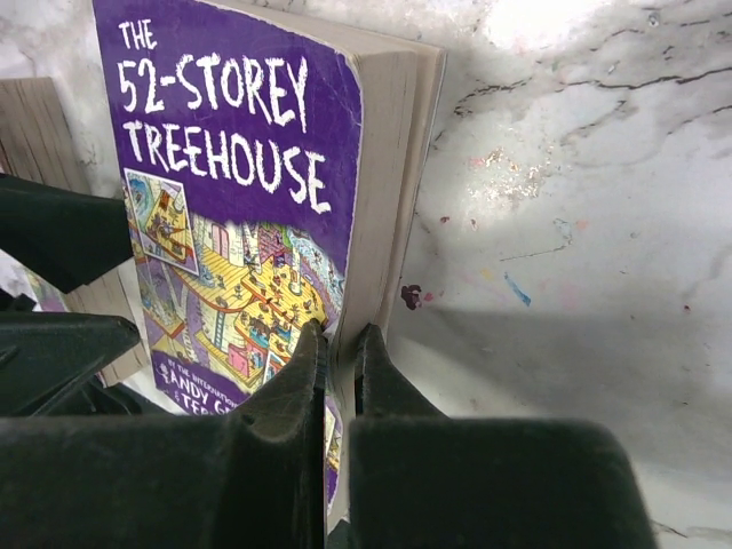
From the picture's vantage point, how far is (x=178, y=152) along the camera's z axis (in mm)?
155

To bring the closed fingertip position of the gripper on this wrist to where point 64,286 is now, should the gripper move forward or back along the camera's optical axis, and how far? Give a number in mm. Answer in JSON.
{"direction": "forward", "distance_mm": 81}

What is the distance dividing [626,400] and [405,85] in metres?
0.097

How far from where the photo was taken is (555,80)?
3.80 inches

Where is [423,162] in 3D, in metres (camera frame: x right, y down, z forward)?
(0.015, -0.032, 0.124)

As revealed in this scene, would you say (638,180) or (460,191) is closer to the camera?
(638,180)

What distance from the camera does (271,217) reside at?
137 millimetres

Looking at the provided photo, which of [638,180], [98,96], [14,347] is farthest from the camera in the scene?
[98,96]

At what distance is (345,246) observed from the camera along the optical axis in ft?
0.391

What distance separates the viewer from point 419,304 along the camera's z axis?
145 mm

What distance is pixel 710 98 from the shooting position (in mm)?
82

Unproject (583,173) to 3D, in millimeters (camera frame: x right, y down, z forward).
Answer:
(48, -24, 100)

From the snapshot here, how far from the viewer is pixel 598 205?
0.331 ft

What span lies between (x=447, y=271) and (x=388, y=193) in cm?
3.1

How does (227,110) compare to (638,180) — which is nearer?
(638,180)

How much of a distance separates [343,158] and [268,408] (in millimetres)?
60

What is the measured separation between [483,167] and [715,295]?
0.058m

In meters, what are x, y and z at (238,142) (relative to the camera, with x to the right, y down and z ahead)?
(-0.039, -0.040, 0.134)

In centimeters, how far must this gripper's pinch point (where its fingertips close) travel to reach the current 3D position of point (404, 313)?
1.9

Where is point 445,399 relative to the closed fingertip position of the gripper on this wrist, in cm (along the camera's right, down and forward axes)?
(3.2, 2.3, 0.5)

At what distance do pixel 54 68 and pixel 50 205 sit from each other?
90mm

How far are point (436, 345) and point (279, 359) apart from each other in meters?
0.059

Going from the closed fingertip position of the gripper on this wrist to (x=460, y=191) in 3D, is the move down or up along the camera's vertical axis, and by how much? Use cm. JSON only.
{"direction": "up", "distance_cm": 4.3}

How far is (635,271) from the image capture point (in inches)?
3.99

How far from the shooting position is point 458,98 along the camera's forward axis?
111 mm

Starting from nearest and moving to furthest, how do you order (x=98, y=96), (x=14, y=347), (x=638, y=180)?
(x=638, y=180) < (x=14, y=347) < (x=98, y=96)

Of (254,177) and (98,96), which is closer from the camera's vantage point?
(254,177)
